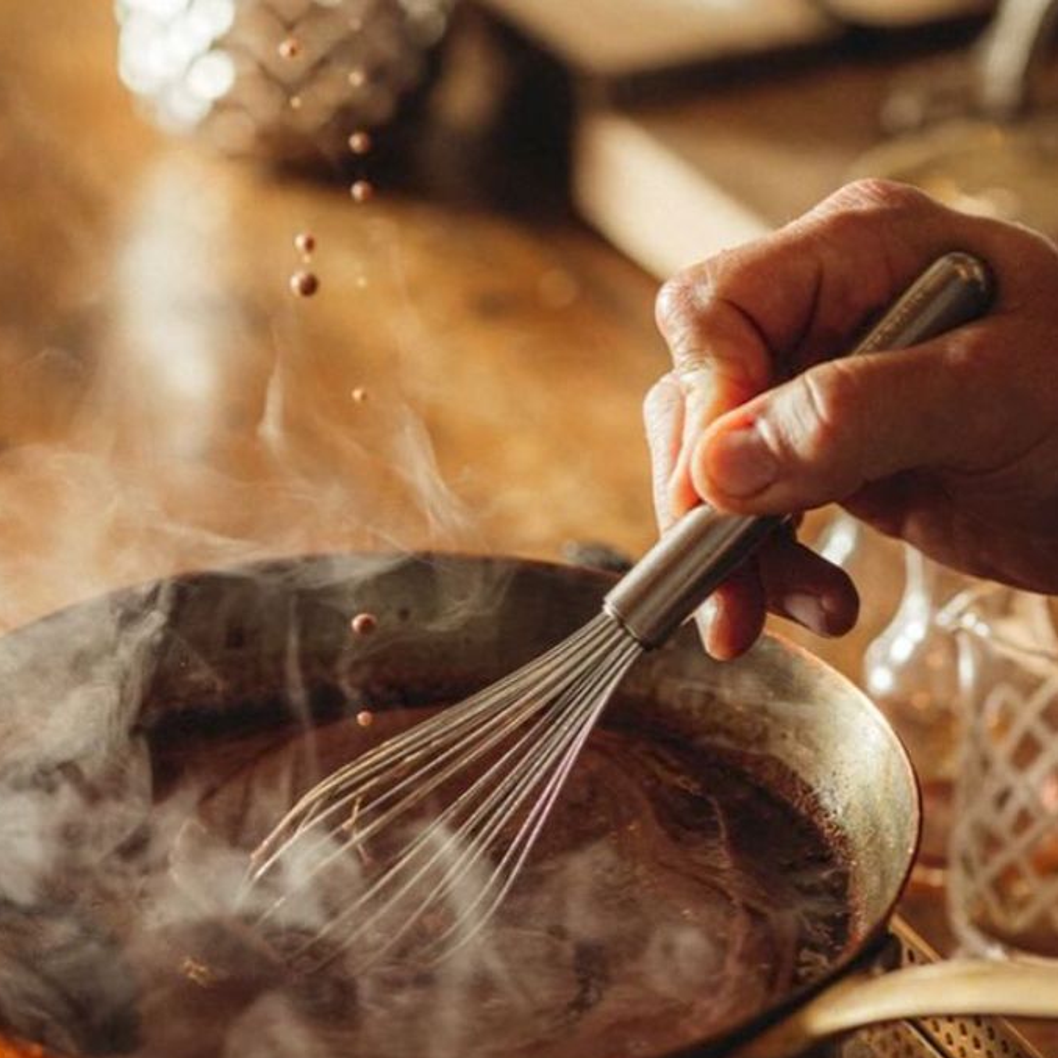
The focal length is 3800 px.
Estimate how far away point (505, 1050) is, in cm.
77.4
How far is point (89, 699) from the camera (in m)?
0.88
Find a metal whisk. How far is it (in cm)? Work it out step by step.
Position in the image: (513, 736)
Edges: (288, 957), (985, 271)
Size in pixels = √((985 − 288)² + (957 − 271)²) = 978 px
Real size ≈ 22.0 cm
Depth = focal length × real size ÷ size in pixels = 3800 × 22.0 ÷ 978 = 85.5 cm
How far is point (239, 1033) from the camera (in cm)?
77.7
